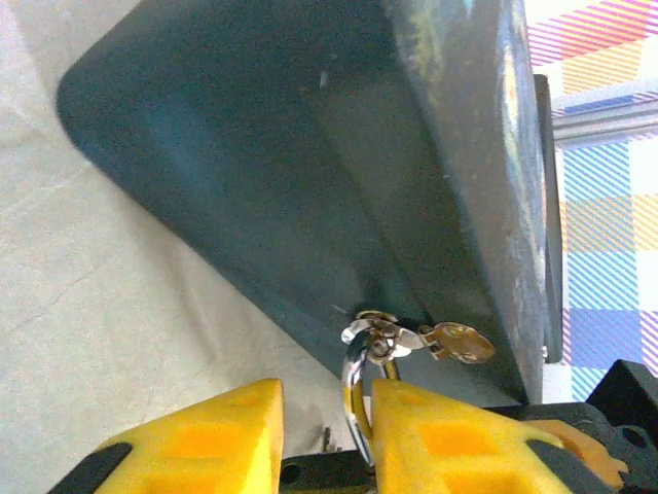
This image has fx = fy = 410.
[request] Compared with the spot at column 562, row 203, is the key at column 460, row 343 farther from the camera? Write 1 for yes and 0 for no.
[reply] 0
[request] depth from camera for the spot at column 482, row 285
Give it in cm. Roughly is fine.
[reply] 9
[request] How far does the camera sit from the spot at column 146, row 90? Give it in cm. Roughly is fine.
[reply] 7
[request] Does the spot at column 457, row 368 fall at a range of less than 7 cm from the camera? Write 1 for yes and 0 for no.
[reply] 0
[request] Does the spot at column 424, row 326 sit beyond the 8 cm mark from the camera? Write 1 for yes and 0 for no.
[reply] 1
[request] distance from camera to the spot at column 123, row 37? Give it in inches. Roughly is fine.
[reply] 3
